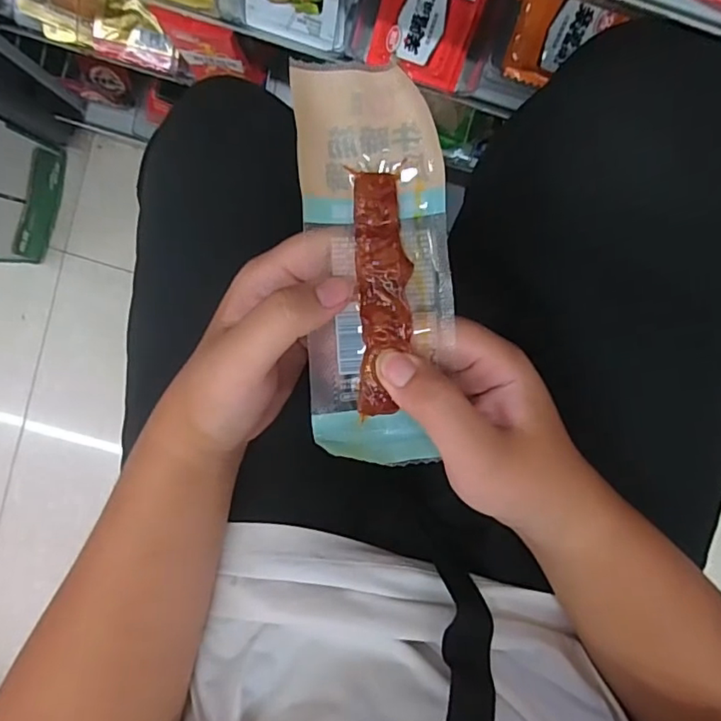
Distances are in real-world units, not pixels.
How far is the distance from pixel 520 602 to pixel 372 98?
0.913ft

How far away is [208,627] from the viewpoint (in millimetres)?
325

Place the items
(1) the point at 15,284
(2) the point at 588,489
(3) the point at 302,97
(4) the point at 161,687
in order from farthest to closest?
(1) the point at 15,284 → (4) the point at 161,687 → (2) the point at 588,489 → (3) the point at 302,97

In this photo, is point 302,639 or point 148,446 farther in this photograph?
point 302,639

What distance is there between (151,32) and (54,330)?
0.56m

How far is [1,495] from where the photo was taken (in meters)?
0.93

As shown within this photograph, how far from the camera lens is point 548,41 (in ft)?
1.35

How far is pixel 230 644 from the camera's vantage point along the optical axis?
0.33 metres

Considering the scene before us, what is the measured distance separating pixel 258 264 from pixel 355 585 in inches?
7.36

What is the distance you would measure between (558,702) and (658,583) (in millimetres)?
83

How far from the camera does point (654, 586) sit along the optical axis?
267 millimetres

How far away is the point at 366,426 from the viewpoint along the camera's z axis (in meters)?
0.26

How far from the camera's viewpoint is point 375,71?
0.24m

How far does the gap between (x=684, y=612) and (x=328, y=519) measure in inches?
7.65

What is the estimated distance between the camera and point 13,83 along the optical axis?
0.67 m

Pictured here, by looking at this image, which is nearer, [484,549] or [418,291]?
[418,291]

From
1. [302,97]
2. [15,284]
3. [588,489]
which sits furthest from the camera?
[15,284]

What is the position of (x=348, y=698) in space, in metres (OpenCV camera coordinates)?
(-0.006, 0.173, 0.282)

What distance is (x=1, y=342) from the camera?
90.9cm

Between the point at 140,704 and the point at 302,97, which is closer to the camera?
the point at 302,97

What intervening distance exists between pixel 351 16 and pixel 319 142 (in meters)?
0.23

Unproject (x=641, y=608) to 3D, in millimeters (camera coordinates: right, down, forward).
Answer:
(137, 122, 271)

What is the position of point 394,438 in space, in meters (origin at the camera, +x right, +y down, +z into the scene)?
(0.016, 0.036, 0.256)
